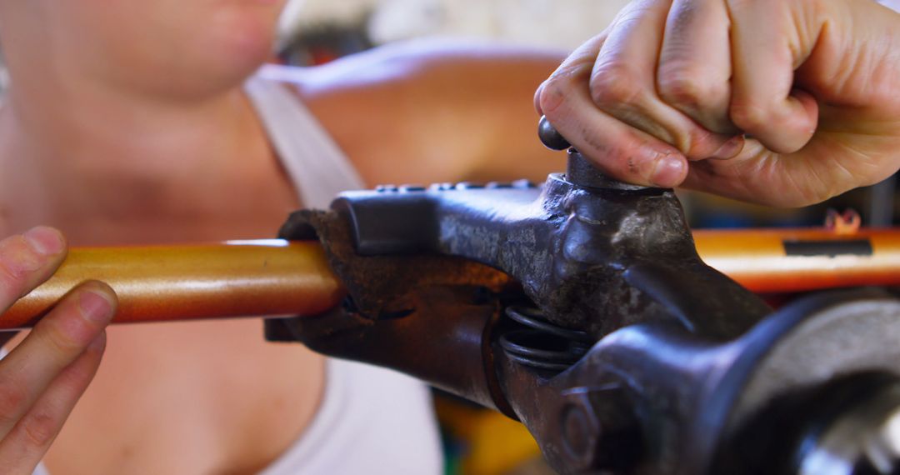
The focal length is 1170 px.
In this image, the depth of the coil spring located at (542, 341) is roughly 15.8 in.
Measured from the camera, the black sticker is 20.6 in away.
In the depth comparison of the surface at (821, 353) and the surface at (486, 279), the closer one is the surface at (821, 353).
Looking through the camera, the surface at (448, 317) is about 17.5 in away.
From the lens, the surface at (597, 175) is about 15.5 in away.
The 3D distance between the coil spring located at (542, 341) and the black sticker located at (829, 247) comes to 7.3 in.
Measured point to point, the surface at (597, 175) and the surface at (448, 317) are 3.5 in apart.
